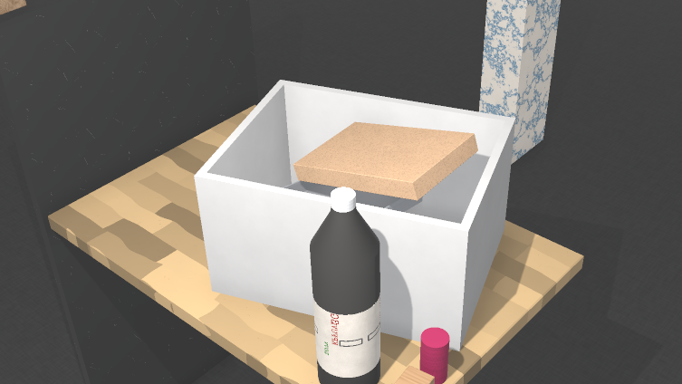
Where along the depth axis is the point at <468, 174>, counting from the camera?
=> 1.43 meters
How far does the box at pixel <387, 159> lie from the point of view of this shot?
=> 1.27 meters
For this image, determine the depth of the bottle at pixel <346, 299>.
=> 1.09 meters
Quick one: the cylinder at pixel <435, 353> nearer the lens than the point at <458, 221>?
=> yep
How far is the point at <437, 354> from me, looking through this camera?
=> 1.17 meters
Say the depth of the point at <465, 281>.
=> 1.18 meters
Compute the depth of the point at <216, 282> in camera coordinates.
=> 1.36 meters
